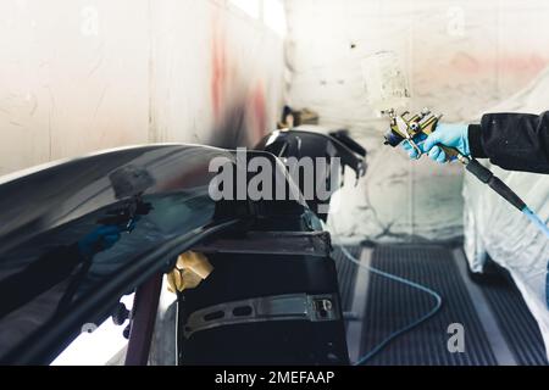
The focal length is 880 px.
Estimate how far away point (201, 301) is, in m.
1.652
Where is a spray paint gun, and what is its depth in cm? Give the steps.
Location: (426, 128)
Edges: (383, 111), (527, 207)
Span in pixels = sqrt((527 - 383)**2 + (207 - 111)**2) = 173 px
True span ~ 36.8 cm
Distance from the camera = focal length * true span / span in pixels = 880 * 36.8 / 173 = 187.2 cm
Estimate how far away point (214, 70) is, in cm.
246.8
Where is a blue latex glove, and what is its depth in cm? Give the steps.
Location: (442, 139)
Edges: (405, 150), (467, 135)
Span in pixels = sqrt((467 - 405)**2 + (150 - 135)**2) = 64 px
True span ~ 13.6 cm
Distance from the camera = focal length * true span / span in pixels = 880 * 13.6 / 64 = 187.0 cm
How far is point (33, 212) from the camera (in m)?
1.373
